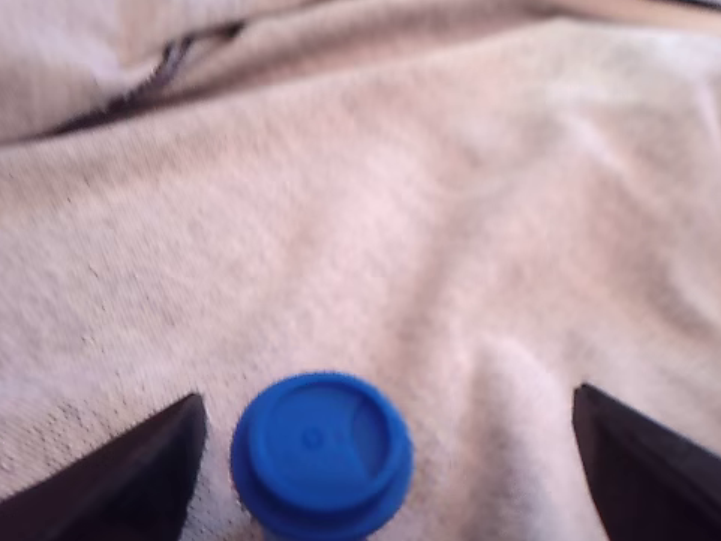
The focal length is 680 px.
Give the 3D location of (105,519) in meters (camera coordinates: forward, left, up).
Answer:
(0.095, 0.035, -0.034)

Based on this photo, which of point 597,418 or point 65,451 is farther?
point 65,451

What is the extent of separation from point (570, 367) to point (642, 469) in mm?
91

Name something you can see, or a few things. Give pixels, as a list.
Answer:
- blue coffee capsule (320, 463)

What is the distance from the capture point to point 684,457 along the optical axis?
0.099 meters

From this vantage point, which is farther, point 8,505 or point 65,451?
point 65,451

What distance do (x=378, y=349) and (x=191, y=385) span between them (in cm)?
5.2

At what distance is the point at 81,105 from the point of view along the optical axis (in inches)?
9.74

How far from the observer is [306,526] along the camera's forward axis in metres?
0.118

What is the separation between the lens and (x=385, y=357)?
18.9 centimetres

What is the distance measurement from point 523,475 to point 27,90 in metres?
0.208

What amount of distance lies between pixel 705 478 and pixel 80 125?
23.0cm

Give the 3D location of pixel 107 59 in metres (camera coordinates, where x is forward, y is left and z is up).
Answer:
(0.258, 0.097, 0.081)

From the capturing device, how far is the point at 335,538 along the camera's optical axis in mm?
118

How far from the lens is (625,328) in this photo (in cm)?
20.6

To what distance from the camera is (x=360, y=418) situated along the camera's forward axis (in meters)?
0.131

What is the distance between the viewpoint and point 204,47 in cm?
28.3
